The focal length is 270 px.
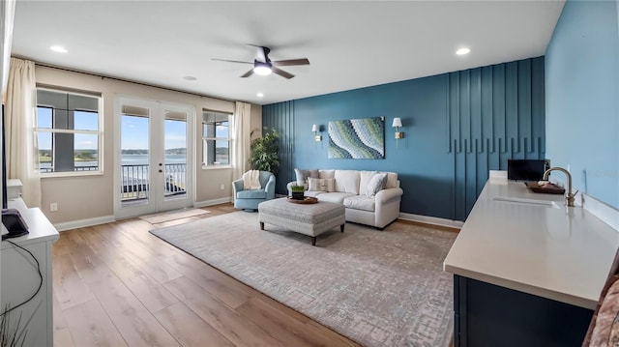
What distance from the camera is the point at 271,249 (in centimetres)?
329

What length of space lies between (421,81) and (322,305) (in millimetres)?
4021

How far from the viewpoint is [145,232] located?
13.2 feet

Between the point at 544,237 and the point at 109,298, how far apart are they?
2.94 meters

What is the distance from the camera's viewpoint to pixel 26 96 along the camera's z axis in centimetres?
371

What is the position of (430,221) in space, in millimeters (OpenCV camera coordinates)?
(2053, 818, 4566)

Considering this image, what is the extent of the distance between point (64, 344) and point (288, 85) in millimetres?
4521

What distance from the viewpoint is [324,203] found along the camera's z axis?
3854 mm

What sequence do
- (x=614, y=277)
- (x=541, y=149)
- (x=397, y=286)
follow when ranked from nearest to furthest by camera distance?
(x=614, y=277) < (x=397, y=286) < (x=541, y=149)

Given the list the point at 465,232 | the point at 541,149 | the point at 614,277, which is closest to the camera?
the point at 614,277

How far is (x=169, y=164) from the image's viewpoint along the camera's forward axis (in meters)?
5.61

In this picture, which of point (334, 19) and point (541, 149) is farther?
point (541, 149)

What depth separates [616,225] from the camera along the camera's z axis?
122 cm

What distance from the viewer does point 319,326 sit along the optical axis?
188 centimetres

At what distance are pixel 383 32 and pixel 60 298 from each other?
3884 mm

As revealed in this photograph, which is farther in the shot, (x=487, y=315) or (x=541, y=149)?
(x=541, y=149)

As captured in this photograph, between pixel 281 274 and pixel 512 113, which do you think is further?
pixel 512 113

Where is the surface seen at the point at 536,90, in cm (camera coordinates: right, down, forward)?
(306, -112, 364)

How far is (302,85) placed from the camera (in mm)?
5105

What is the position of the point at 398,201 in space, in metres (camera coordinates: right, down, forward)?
(1.55, 0.49, 4.67)

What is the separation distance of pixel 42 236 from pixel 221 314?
3.92 ft

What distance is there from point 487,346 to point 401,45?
322 cm

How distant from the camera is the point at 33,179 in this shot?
3.80 m
